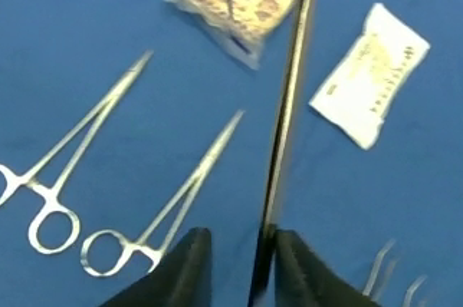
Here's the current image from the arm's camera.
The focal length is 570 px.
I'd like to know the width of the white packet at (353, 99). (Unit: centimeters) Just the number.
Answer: 5.2
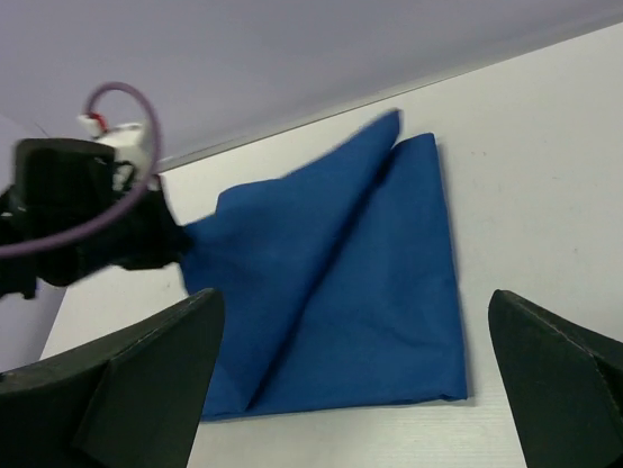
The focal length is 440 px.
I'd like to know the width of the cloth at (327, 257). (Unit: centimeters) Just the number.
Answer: 32.7
